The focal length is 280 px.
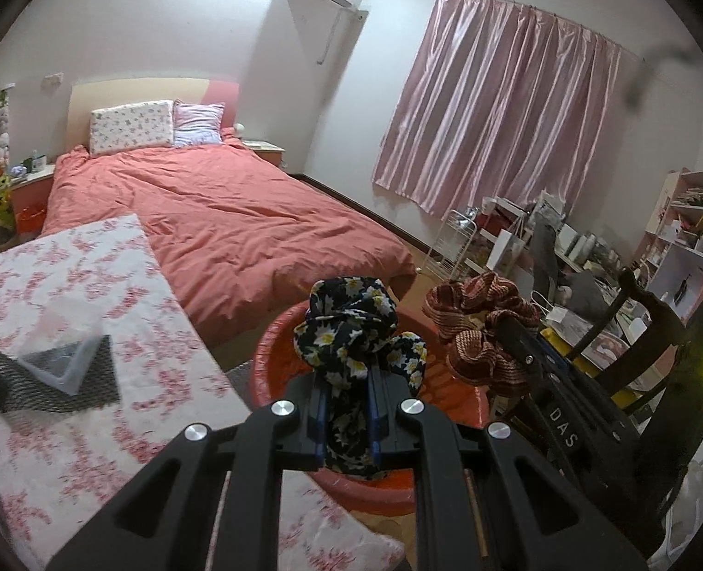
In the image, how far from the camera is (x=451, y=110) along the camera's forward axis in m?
1.901

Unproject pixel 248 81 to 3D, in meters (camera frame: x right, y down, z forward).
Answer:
(-0.912, -1.820, 1.917)

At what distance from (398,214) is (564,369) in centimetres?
257.1

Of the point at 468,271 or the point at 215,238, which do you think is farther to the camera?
the point at 468,271

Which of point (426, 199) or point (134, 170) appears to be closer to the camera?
point (134, 170)

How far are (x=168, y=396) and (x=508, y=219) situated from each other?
78.49 inches

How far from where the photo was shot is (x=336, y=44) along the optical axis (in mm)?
2227

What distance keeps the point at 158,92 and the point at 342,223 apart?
1.812 meters

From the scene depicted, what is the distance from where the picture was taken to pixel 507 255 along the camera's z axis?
5.233ft

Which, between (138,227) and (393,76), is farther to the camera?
(393,76)

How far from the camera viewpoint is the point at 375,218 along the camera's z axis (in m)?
2.737

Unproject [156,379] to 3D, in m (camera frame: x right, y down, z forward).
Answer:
(-0.166, 0.080, 0.190)

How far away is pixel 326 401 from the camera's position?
0.269 feet

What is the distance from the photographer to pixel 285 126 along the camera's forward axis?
253.0 centimetres

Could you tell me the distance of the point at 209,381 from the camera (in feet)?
0.694

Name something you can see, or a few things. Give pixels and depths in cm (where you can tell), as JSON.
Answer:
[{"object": "red bin", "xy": [276, 349], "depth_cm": 29.2}, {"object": "brown scrunchie", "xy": [479, 317], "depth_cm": 17.4}, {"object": "salmon cover", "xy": [239, 215], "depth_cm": 102.0}, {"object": "clear plastic box", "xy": [68, 349]}, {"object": "pink floral cloth", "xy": [119, 269], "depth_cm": 26.5}]

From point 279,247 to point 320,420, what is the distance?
0.858 meters

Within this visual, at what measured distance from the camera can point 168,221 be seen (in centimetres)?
83.2
